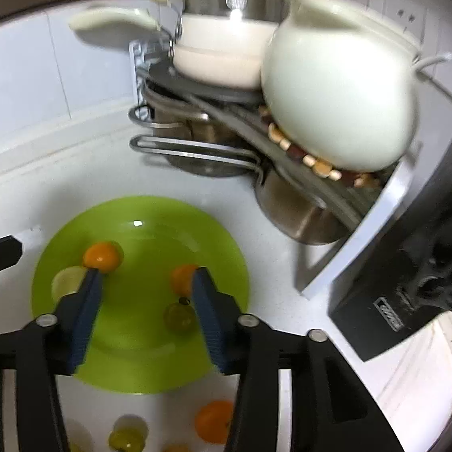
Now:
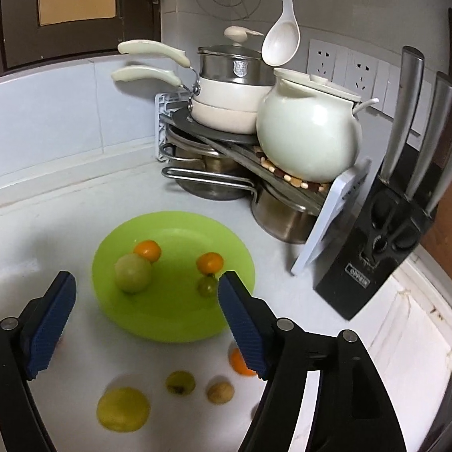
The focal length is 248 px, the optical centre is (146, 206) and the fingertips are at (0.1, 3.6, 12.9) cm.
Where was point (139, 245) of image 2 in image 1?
[91, 252]
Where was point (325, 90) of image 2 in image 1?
[371, 23]
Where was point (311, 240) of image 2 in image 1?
[342, 256]
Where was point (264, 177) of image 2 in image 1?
[272, 155]
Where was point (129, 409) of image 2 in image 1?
out of view
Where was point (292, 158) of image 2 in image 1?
[318, 130]
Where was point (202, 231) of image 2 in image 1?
[184, 225]
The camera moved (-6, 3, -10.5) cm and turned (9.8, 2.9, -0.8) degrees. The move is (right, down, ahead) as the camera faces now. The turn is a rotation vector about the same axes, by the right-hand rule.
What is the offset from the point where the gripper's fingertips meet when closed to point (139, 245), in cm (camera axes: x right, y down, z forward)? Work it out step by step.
Match in image 1: (91, 252)
Lens distortion: small
With the camera's turn undone = (91, 252) rotated by (-9.8, -2.9, 0.8) degrees = (74, 298)
Shift in x = 74 - 139 = -65 px
Pixels from centre = 74 - 146 = -72 px
Depth = (focal length * move right - pixels from centre * move ahead) / shift = (248 * (-6) - (-72) * (-10.5)) / (-65) = (-1488 - 756) / (-65) = -2244 / (-65) = 34.5 cm
Right of the camera = (x - centre x) * depth / focal length = (139 - 146) * 34.5 / 248 = -1.0 cm
Down from the camera = (y - centre y) * depth / focal length = (245 - 206) * 34.5 / 248 = 5.4 cm
From the fingertips = (right, down, depth) - fingertips = (-1.0, 5.4, 34.5) - (0.1, 3.6, 12.9) = (-1.1, 1.8, 21.6) cm
Between the fingers? no
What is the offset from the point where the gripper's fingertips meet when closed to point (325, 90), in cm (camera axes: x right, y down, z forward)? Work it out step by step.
Match in image 1: (371, 23)
Lens distortion: too large to triangulate
Depth by eye: about 19.5 cm
Right of the camera: about 19.5 cm
Down from the camera: about -12.7 cm
From the fingertips = (right, down, depth) - fingertips = (19.5, -12.7, 19.5) - (0.1, 3.6, 12.9) = (19.4, -16.3, 6.6) cm
Between the fingers? no
